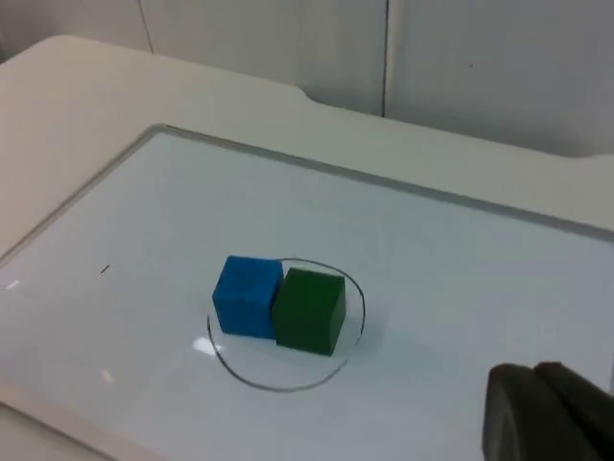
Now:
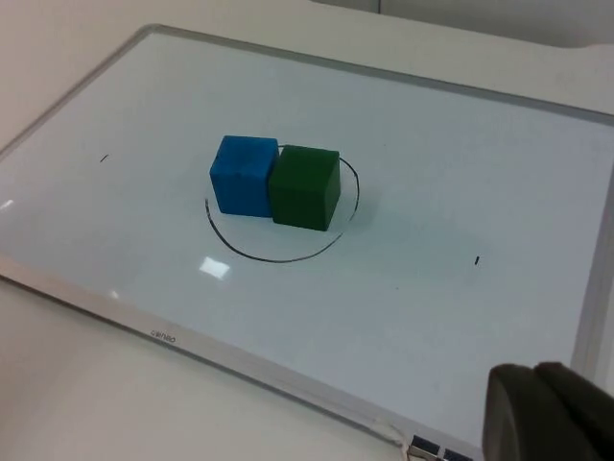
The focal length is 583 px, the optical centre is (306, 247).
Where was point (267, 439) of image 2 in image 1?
out of view
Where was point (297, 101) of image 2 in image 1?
[302, 210]
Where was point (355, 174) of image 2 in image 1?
[361, 293]
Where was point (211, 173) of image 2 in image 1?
[214, 297]
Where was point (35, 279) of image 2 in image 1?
[29, 406]
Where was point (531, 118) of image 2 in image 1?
[536, 235]
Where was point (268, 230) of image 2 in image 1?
[271, 354]
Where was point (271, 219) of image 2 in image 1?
[274, 341]
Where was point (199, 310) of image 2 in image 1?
[197, 447]
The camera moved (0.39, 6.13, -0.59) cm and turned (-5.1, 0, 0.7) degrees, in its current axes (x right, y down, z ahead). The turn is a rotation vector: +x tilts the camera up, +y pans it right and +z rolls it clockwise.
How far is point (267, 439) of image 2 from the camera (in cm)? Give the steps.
In image 1: out of view, so can't triangulate
Depth by eye ≈ 38.5 cm
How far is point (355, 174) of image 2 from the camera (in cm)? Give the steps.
In image 1: (361, 293)
Lens distortion: small
Without the rotation = (361, 293) rotated by (5.1, 0, -0.7) degrees = (361, 240)
Disparity in y = 240 − 174 = 66 px
Pixels from centre = 240 − 247 = -7 px
Depth = (focal length × move down − pixels from centre × move ahead) / disparity = (583 × 6.13 − (-7) × (-0.59)) / 66 = (3573.79 − 4.13) / 66 = 3569.66 / 66 = 54.1 cm
